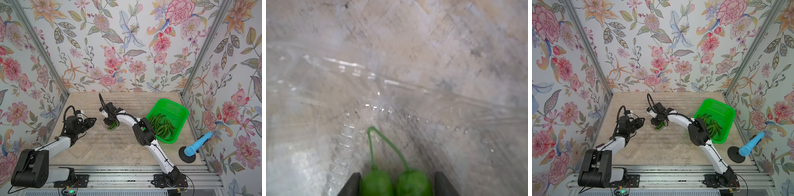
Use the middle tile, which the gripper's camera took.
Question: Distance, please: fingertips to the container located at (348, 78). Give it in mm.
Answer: 72 millimeters

